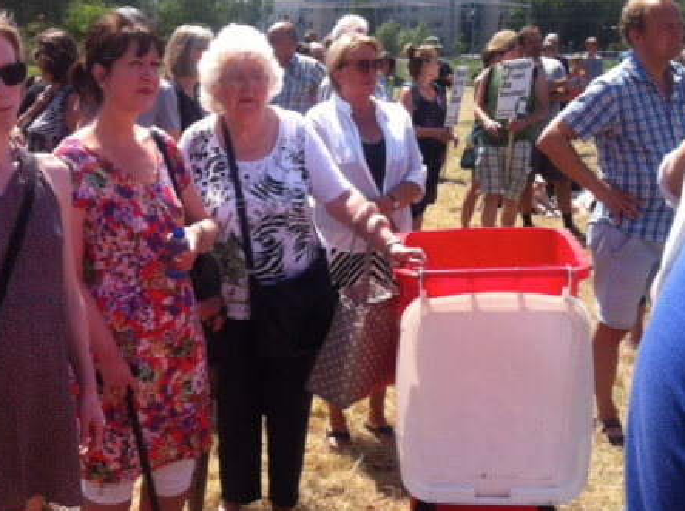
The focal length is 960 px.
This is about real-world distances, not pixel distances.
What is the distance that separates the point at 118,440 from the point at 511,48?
7.27 m

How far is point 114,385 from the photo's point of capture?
9.66 ft

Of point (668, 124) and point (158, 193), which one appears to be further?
point (668, 124)

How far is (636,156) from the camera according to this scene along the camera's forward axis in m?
4.63

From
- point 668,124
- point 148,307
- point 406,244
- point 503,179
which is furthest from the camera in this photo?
point 503,179

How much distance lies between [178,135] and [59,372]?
346 cm

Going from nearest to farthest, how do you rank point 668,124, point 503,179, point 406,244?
point 406,244, point 668,124, point 503,179

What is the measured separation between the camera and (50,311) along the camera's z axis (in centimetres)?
252

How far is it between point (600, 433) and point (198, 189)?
109 inches

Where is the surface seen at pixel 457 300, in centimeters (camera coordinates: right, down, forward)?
(40, 16, 336)

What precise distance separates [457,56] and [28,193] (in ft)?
107

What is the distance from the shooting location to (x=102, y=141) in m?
3.01

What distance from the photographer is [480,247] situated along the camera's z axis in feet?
12.9

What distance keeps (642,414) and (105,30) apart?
8.22ft

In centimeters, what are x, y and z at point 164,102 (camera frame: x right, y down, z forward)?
(-107, -91, 576)

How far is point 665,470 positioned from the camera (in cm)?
90

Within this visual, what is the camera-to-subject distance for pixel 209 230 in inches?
126

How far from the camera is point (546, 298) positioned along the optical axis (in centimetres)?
337

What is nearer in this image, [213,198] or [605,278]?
[213,198]

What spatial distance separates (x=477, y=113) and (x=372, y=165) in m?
4.50

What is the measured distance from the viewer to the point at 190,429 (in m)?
3.25

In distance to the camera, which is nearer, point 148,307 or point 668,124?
point 148,307

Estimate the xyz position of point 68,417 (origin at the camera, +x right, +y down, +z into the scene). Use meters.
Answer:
(-0.74, 0.44, 2.55)
